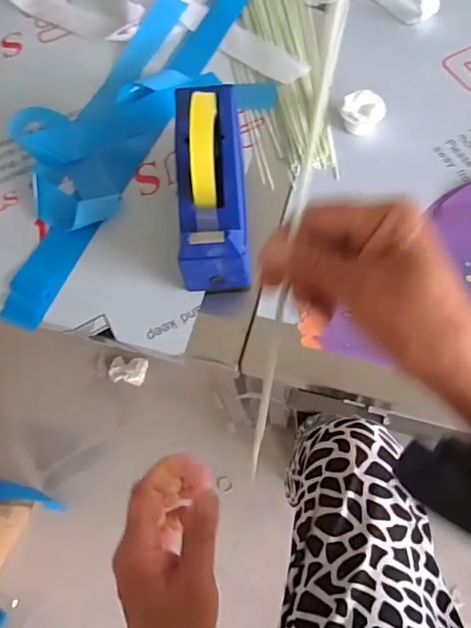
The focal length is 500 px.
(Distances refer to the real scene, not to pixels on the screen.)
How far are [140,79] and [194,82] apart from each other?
72 millimetres

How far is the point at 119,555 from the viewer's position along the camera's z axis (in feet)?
1.039

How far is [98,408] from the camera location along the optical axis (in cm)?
96.6

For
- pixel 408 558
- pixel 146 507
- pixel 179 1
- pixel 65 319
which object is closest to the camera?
pixel 146 507

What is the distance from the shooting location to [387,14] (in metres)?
0.668

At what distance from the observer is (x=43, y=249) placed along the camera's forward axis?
1.859ft

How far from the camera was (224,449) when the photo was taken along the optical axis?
0.906 meters

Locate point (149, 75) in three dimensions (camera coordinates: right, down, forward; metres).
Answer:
(-0.113, -0.317, 0.656)

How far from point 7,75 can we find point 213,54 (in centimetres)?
28.6

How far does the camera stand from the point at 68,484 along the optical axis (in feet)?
3.045

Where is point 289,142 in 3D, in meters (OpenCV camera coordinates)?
(0.067, -0.211, 0.597)

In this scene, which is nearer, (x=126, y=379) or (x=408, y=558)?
(x=408, y=558)

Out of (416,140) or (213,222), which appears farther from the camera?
(416,140)

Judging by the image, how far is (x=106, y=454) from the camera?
94.0 cm

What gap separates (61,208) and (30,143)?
0.114 meters

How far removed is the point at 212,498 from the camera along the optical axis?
1.080 feet

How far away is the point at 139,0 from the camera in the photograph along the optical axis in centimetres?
69.0

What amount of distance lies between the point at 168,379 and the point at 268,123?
20.54 inches

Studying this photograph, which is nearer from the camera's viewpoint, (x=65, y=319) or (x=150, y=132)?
(x=65, y=319)

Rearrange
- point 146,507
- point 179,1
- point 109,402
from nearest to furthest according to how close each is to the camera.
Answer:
point 146,507, point 179,1, point 109,402

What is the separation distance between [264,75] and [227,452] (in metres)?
0.625

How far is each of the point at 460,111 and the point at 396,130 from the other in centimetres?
9.2

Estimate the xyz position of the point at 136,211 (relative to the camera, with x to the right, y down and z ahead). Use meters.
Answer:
(-0.115, -0.121, 0.586)
